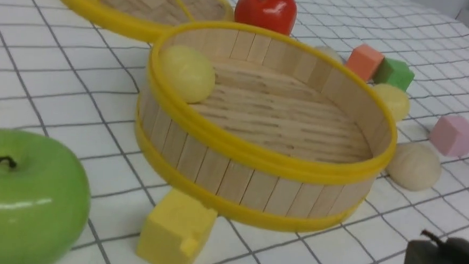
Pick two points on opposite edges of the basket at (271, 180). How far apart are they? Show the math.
Actual span ≈ 18.8 cm
Edge pixels: (147, 73), (373, 182)
Apparent span = √((373 − 147)² + (182 − 73)²) = 251 px
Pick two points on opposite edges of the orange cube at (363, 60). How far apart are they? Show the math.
Actual span ≈ 3.9 cm
Edge pixels: (351, 53), (377, 69)
Apparent span = √((377 − 351)² + (69 − 53)²) = 31 px
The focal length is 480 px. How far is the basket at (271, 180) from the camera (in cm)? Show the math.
Distance = focal length × actual span / apparent span = 480 × 18.8 / 251 = 36.0 cm
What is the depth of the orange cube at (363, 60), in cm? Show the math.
Distance = focal length × actual span / apparent span = 480 × 3.9 / 31 = 60.4 cm
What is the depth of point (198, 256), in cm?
31.8
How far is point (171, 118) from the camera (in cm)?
34.0
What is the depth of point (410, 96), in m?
0.650
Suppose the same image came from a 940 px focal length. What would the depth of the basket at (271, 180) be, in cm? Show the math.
Distance = focal length × actual span / apparent span = 940 × 18.8 / 251 = 70.4 cm
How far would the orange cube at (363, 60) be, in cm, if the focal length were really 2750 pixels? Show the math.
Distance = focal length × actual span / apparent span = 2750 × 3.9 / 31 = 346.0 cm
